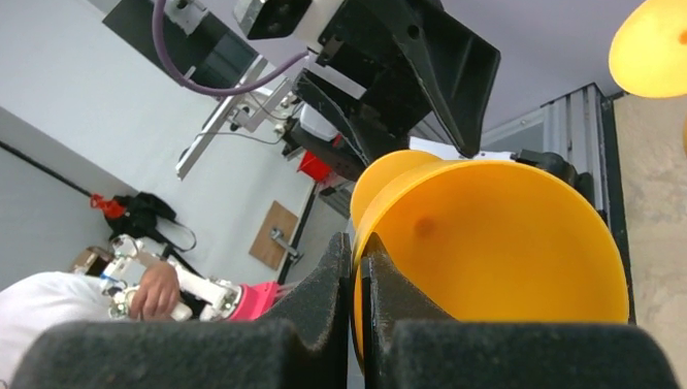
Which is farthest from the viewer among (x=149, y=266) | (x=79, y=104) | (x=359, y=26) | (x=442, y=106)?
(x=79, y=104)

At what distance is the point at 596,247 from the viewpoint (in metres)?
0.136

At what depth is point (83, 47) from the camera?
2536mm

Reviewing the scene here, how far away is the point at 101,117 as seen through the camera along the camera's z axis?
250.4cm

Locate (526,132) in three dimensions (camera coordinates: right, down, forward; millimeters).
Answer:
(333, -113, 799)

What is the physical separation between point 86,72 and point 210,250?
3.943 ft

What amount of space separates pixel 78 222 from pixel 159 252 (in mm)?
495

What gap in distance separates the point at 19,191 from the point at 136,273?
1.860 meters

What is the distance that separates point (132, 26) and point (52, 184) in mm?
1818

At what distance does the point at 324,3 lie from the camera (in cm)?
29.8

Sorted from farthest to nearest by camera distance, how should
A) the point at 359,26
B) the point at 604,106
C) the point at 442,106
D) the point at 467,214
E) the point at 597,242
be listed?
the point at 604,106 > the point at 359,26 > the point at 442,106 > the point at 467,214 > the point at 597,242

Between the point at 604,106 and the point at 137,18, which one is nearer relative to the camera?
the point at 604,106

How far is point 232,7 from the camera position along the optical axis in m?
0.994

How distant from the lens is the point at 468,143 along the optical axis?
260mm

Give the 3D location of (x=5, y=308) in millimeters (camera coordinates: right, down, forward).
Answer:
(-727, 244, 984)

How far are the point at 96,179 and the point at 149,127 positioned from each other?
409 mm

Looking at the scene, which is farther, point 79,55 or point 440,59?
point 79,55

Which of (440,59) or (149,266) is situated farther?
(149,266)

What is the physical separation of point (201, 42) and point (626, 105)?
3.218 feet

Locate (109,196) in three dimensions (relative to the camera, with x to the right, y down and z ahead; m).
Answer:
(-1.323, 0.011, 2.582)

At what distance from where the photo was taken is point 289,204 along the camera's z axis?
124.85 inches

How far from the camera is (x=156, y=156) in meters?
2.644

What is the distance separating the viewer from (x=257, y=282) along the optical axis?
281.4cm
